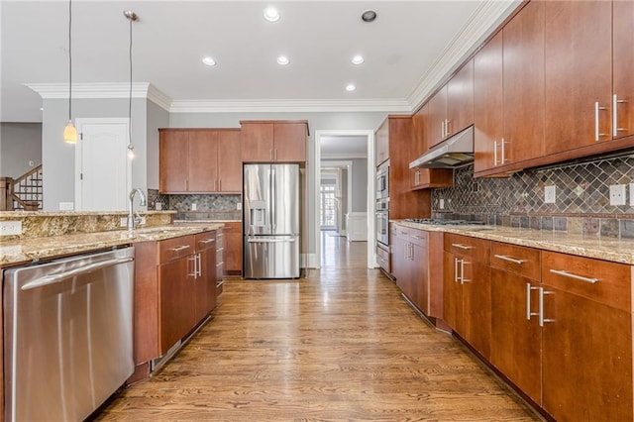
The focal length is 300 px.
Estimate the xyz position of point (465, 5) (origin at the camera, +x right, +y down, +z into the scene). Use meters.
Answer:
(1.32, -1.84, 2.65)

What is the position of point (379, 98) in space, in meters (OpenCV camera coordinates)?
(1.04, -1.86, 4.91)

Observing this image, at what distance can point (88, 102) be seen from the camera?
4488 mm

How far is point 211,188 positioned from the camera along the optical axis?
4832 millimetres

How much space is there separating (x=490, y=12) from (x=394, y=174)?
2000mm

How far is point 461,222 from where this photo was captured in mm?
3021

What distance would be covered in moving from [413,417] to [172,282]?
5.49 feet

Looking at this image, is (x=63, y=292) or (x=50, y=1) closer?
(x=63, y=292)

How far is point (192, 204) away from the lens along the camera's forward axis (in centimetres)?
509

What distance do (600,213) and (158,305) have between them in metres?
2.71

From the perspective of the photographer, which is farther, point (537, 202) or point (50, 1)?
point (50, 1)

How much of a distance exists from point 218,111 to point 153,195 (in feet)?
5.78

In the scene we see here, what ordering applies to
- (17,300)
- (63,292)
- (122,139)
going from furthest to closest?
(122,139)
(63,292)
(17,300)

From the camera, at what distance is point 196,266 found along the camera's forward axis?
244cm

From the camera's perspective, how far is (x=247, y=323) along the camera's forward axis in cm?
275

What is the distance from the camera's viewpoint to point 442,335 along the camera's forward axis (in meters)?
2.46

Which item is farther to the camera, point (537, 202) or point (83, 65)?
point (83, 65)

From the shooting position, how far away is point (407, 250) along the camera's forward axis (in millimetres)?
3158

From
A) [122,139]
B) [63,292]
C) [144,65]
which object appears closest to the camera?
[63,292]

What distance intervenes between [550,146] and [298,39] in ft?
8.45

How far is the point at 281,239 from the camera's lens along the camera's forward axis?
438 cm

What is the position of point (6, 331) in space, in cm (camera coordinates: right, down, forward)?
(-108, 42, 103)

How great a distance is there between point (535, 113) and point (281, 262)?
11.3 feet
